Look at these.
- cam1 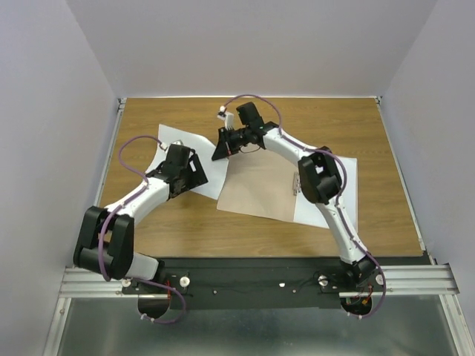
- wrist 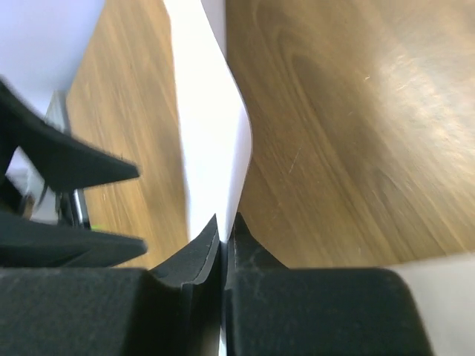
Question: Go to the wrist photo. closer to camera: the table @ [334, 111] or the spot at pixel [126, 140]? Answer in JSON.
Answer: {"value": "table @ [334, 111]"}

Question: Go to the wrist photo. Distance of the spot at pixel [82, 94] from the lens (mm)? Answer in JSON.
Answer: {"value_mm": 468}

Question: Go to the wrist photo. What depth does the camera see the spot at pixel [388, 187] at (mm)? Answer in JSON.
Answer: {"value_mm": 151}

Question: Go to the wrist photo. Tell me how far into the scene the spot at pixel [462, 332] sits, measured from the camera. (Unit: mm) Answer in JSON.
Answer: {"value_mm": 129}

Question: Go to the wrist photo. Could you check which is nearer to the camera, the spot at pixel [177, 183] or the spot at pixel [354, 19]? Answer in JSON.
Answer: {"value": "spot at pixel [354, 19]"}

